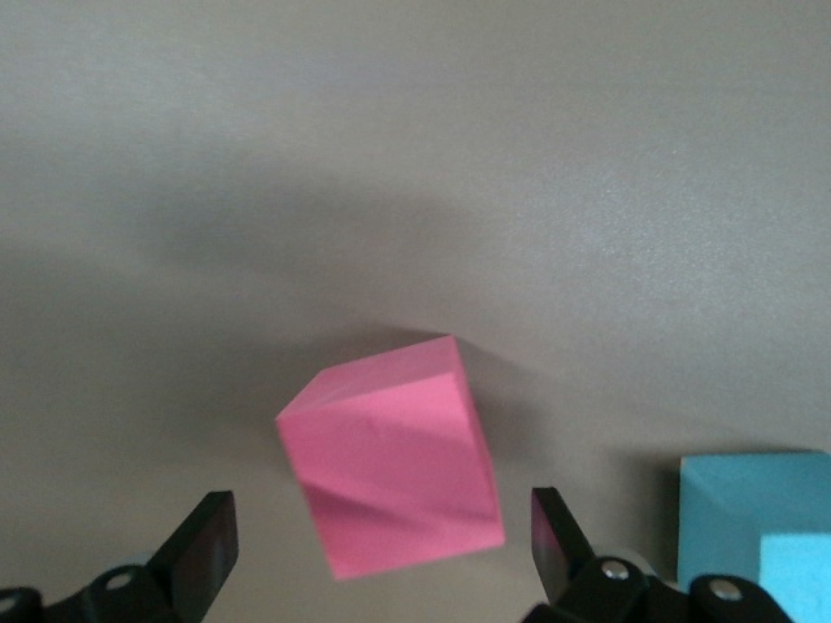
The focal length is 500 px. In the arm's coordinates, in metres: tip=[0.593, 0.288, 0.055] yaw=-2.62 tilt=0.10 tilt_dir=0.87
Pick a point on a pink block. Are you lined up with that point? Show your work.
Pink block: pixel (382, 435)
Going straight down, the gripper lands at: (385, 496)
Error right in the image ≈ 0.000 m
Error up in the image ≈ 0.024 m
Image right, in the arm's axes = (cos(yaw), sin(yaw)) = (cos(-2.62), sin(-2.62)) = (-0.867, -0.498)
Image up, in the arm's axes = (-sin(yaw), cos(yaw)) = (0.498, -0.867)
Move = error right × image right + error up × image up = 0.000 × (-0.867, -0.498) + 0.024 × (0.498, -0.867) = (0.012, -0.021) m
New position = tip + move = (0.593, 0.288) + (0.012, -0.021) = (0.605, 0.267) m
Length of the move = √(0.012² + (-0.021)²) = 0.024 m
Lined up (within 0.02 m)? 0.024 ≥ 0.02, so no
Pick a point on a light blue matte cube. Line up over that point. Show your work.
Light blue matte cube: pixel (755, 509)
Going straight down, the gripper lands at: (385, 496)
Error right in the image ≈ 0.122 m
Error up in the image ≈ -0.008 m
Image right, in the arm's axes = (cos(yaw), sin(yaw)) = (cos(-2.62), sin(-2.62)) = (-0.867, -0.498)
Image up, in the arm's axes = (-sin(yaw), cos(yaw)) = (0.498, -0.867)
Move = error right × image right + error up × image up = 0.122 × (-0.867, -0.498) + (-0.008) × (0.498, -0.867) = (-0.110, -0.054) m
New position = tip + move = (0.593, 0.288) + (-0.110, -0.054) = (0.483, 0.234) m
Length of the move = √((-0.110)² + (-0.054)²) = 0.123 m
Lined up to begin with (within 0.02 m)? 0.123 ≥ 0.02, so no
